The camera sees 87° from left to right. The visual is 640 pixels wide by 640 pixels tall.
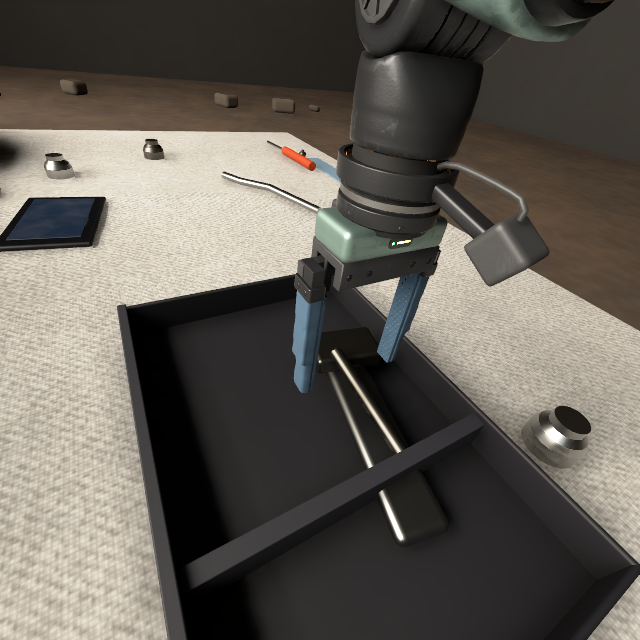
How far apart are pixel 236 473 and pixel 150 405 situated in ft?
0.39

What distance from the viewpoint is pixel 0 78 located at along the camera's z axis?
1816 mm

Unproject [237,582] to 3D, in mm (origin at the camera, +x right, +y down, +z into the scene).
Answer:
(-60, 189, 241)

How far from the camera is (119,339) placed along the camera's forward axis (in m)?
0.42

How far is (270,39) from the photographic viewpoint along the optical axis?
277.5 cm

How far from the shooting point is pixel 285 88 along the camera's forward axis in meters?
2.97

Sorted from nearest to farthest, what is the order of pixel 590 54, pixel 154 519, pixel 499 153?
pixel 154 519, pixel 499 153, pixel 590 54

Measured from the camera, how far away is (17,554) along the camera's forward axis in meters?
0.25

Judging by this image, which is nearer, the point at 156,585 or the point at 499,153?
the point at 156,585

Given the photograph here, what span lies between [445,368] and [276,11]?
3431 millimetres

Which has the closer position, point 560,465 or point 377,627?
point 377,627

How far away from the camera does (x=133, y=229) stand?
0.64 meters

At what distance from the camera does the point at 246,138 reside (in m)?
1.31

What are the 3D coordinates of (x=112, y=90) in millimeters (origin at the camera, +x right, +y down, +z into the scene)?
(-1189, -1315, 1910)

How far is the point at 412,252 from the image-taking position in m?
0.22

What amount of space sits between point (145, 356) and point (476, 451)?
1.253 ft

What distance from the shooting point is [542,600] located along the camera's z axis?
0.25 metres

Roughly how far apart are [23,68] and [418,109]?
3245 millimetres

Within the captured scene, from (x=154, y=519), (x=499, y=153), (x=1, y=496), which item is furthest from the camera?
(x=499, y=153)

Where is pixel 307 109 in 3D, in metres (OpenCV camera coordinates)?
(-0.081, -1.363, 2.160)

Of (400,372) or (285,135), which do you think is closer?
(400,372)

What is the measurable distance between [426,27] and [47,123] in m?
1.61

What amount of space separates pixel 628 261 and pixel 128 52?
10.563ft
